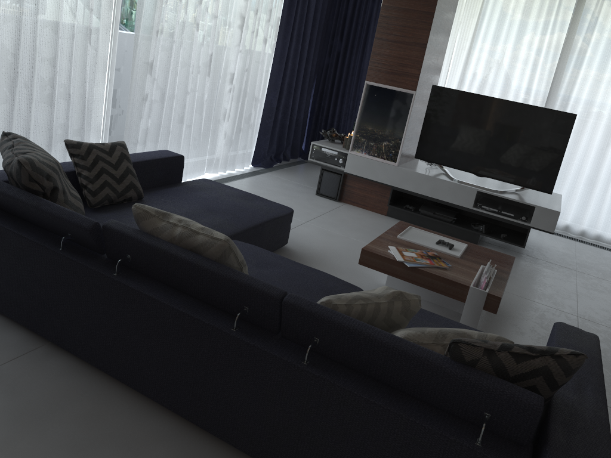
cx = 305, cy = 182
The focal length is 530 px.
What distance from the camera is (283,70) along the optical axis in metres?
5.96

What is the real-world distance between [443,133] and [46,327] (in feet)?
12.1

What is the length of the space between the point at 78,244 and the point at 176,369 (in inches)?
27.6

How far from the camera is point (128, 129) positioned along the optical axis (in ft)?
13.5

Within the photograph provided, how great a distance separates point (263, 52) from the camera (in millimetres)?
5401

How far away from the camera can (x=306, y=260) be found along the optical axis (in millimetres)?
3633

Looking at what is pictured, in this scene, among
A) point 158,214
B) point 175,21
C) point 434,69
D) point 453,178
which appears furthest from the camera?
point 434,69

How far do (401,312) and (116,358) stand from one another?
111 cm

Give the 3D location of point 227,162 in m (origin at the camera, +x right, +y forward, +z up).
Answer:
(-0.80, 5.41, 0.20)

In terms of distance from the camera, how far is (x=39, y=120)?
11.3 ft

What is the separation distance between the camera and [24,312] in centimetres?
225

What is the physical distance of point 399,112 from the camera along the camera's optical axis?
15.9 feet

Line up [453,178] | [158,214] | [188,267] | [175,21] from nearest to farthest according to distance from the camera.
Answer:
[188,267] < [158,214] < [175,21] < [453,178]

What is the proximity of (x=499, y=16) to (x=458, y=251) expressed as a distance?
3467mm

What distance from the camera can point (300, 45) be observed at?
6003mm

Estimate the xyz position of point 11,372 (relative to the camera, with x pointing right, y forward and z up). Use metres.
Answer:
(-1.13, 2.03, -0.73)

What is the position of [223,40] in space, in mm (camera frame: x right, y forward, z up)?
(-749, 4809, 1289)

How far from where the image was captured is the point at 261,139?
5.92 meters

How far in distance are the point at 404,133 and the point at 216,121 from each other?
1788 mm

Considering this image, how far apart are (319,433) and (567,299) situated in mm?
2889

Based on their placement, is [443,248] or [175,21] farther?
[175,21]

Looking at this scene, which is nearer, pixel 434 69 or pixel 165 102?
pixel 165 102

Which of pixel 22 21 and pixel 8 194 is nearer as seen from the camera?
pixel 8 194
